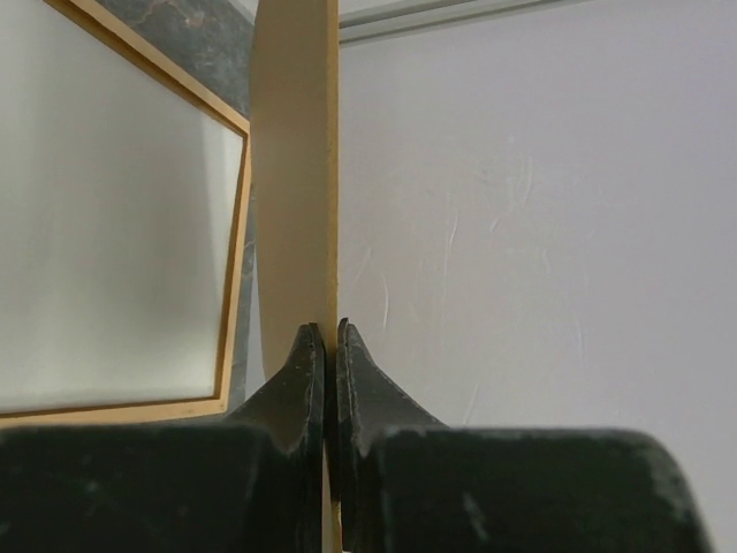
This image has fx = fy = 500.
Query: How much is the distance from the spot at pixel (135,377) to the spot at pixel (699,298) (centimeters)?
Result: 53.8
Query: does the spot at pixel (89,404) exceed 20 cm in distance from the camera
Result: Yes.
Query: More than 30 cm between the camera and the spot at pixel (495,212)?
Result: Yes.
